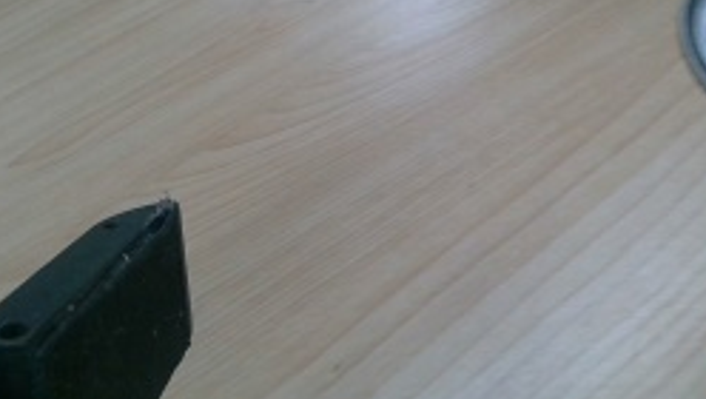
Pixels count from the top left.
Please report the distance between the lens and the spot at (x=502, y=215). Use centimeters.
21.5cm
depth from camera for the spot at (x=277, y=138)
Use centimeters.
25.4cm
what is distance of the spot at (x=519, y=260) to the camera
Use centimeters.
20.4cm
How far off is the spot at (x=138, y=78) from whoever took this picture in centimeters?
29.1cm
